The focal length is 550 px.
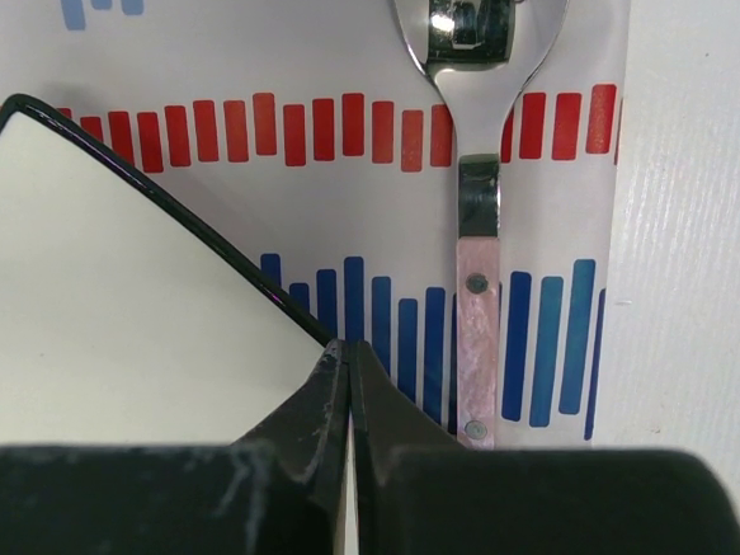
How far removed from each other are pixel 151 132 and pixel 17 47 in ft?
0.146

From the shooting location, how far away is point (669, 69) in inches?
5.97

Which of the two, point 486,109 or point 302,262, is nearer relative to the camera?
point 486,109

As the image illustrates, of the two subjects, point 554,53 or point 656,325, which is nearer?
point 554,53

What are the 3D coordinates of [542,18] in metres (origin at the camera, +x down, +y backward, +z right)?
(-0.068, -0.146, 0.045)

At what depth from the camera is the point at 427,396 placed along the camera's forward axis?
0.187 metres

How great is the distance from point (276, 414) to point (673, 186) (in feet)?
0.438

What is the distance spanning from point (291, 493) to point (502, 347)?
0.145m

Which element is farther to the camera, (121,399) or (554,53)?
(121,399)

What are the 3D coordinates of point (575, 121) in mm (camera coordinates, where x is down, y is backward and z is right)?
(-44, -156, 58)

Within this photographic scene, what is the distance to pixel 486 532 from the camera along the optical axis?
0.101ft

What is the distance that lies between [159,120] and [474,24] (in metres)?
0.096

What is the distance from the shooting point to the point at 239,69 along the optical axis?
0.160m

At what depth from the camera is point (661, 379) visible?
0.582 feet

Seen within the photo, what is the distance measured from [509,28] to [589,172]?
4.6cm

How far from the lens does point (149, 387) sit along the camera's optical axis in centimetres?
17.5

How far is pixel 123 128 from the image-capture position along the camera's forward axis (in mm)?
167

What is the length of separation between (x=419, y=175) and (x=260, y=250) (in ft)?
0.182

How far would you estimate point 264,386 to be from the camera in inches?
6.95

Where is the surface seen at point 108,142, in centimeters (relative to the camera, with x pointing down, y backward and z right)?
(-4.2, -16.9, -8.2)

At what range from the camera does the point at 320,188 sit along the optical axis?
170mm
